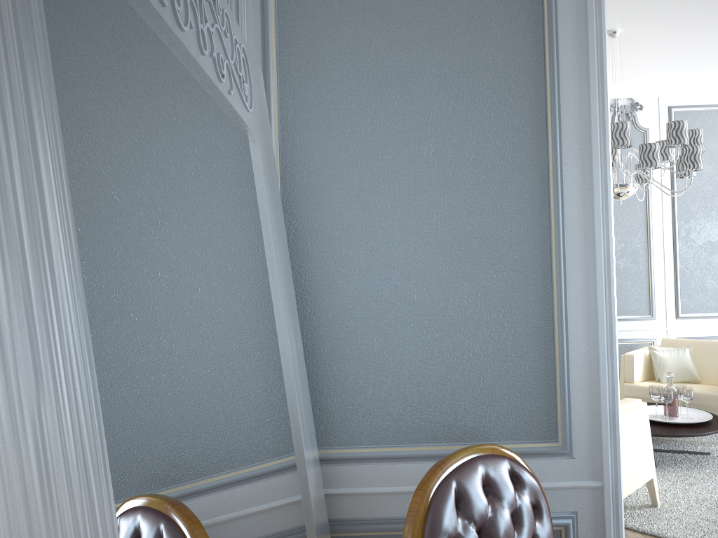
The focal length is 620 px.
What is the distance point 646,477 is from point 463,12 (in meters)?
2.51

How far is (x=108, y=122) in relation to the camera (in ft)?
1.75

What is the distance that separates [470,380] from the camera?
5.61 ft

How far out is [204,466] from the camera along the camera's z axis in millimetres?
664

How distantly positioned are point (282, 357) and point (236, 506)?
0.60 m

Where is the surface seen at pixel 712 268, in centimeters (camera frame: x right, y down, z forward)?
(305, 9, 536)

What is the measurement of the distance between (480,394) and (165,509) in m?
1.29

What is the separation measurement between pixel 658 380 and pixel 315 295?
157 inches

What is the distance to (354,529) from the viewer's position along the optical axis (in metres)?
1.69

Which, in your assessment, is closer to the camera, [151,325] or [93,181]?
[93,181]

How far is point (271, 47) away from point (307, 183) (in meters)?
0.39

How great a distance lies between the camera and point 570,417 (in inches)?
67.1

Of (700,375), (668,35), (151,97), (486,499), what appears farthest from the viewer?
(700,375)

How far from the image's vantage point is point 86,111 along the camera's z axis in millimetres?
490

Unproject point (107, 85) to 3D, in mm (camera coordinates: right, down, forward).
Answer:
(-220, -152, 544)

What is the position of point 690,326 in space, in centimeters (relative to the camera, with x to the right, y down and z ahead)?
(285, 59, 535)

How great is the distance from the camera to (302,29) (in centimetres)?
172

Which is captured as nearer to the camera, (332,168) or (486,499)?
(486,499)

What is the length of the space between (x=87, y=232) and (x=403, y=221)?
130 cm

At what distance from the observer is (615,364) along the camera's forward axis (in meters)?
1.72

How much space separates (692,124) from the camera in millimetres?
5374

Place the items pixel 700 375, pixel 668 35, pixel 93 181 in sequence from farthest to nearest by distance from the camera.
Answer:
pixel 700 375
pixel 668 35
pixel 93 181
